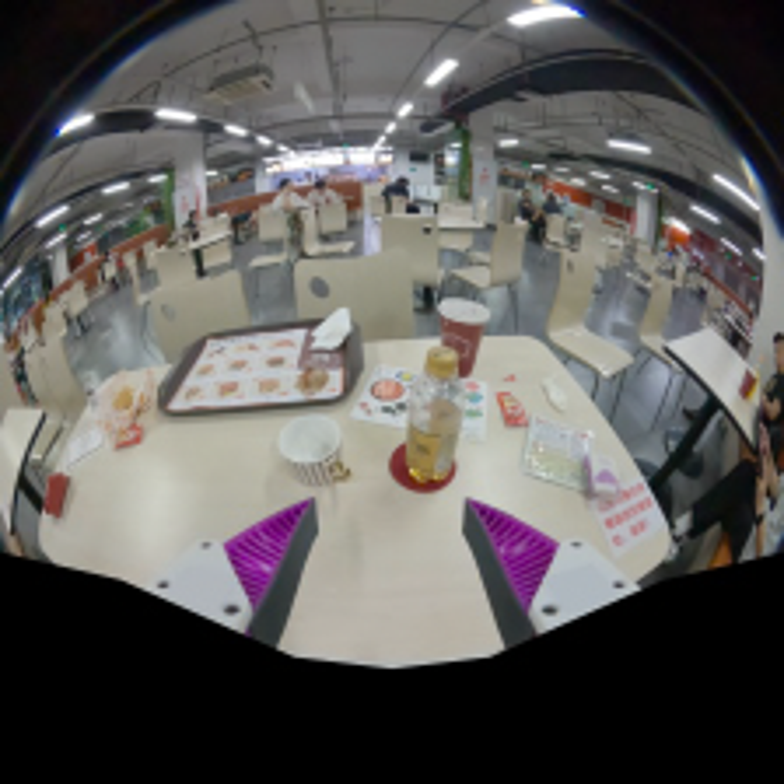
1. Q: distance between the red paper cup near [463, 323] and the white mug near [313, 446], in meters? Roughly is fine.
0.29m
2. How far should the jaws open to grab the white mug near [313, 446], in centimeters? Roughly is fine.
7cm
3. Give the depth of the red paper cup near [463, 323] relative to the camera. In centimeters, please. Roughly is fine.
47cm
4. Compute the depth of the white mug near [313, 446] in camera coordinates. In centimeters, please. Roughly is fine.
36cm
